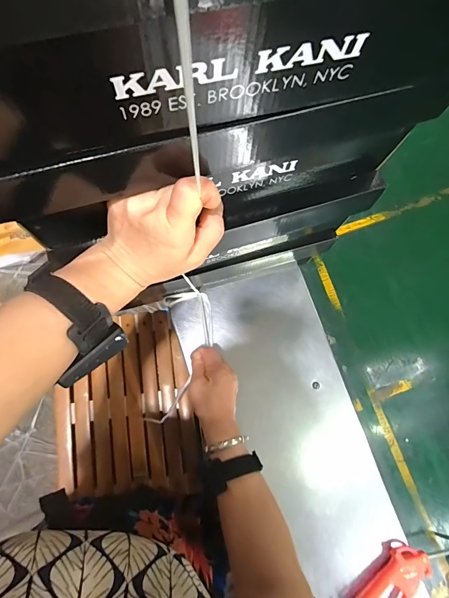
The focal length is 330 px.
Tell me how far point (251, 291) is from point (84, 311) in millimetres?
362

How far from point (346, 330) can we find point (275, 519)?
345mm

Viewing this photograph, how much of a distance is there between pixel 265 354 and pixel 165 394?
249mm

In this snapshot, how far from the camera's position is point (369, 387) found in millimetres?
569

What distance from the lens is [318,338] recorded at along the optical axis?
551mm

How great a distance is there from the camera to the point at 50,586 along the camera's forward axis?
207 mm

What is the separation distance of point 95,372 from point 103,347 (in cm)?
42.1

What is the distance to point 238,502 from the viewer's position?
35.7 centimetres

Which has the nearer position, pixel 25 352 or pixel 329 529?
pixel 25 352

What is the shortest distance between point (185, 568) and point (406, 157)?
0.786 m

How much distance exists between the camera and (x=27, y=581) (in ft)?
0.669

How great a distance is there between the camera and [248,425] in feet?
1.809

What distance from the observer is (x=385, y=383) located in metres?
0.574

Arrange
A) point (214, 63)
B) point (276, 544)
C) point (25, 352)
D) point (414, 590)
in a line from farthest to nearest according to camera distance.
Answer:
1. point (414, 590)
2. point (276, 544)
3. point (25, 352)
4. point (214, 63)

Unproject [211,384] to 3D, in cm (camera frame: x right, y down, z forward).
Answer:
(-1.7, 11.2, 42.9)

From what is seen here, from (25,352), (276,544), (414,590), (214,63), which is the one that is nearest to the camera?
(214,63)

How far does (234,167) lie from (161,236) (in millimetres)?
97

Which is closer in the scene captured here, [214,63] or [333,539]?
[214,63]

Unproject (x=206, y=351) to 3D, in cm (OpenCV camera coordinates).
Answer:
(-2.6, 7.5, 46.2)

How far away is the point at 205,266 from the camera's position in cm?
43.5

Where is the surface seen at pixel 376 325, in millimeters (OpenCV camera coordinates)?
(268, 49, 587)

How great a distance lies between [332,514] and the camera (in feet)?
1.647

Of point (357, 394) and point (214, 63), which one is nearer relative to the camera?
point (214, 63)
